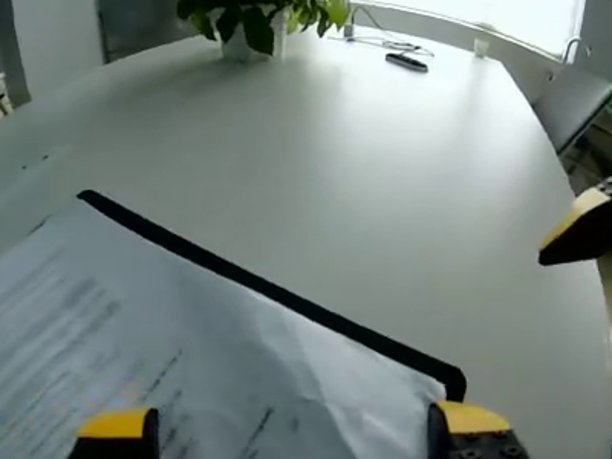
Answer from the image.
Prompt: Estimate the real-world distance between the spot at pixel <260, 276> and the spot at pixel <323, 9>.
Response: 645 mm

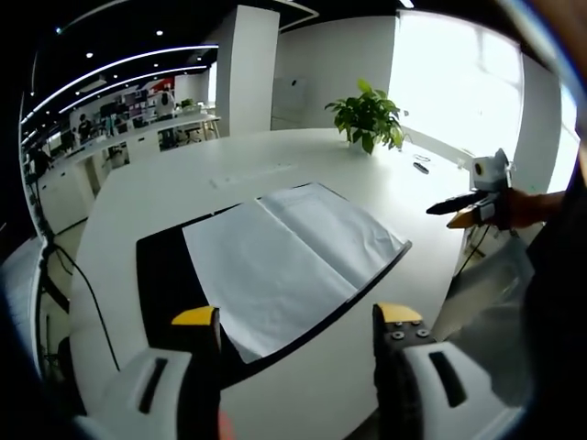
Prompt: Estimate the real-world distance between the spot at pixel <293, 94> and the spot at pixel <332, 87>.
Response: 780 mm

